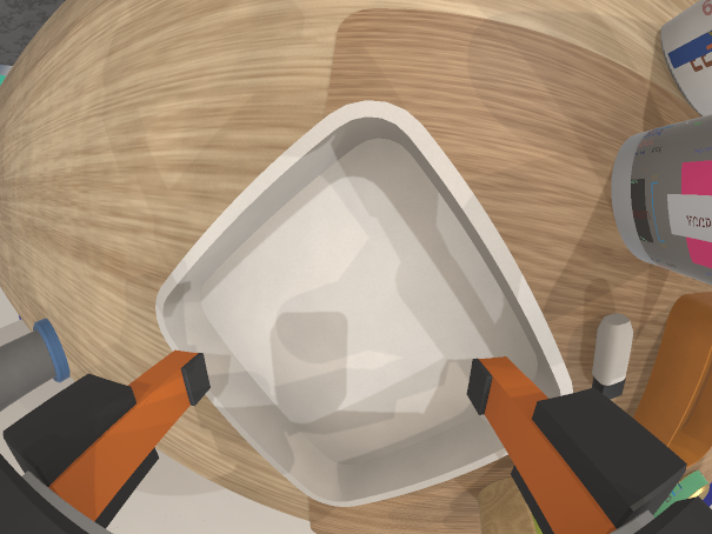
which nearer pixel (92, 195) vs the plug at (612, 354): plug at (612, 354)
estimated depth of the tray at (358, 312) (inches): 5
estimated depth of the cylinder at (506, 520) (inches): 4
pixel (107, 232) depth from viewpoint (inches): 6
